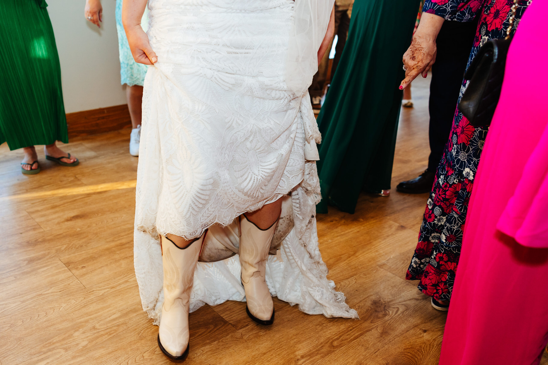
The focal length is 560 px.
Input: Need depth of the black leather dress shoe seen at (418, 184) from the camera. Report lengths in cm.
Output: 292.8 cm
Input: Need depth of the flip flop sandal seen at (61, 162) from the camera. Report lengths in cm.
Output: 307.1 cm
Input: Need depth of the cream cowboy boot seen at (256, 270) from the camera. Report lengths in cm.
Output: 193.6 cm
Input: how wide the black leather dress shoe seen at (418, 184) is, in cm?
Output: 8.8 cm
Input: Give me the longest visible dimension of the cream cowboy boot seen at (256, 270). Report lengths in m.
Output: 0.376 m
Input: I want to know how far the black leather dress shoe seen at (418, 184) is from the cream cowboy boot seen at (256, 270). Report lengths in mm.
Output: 1314 mm
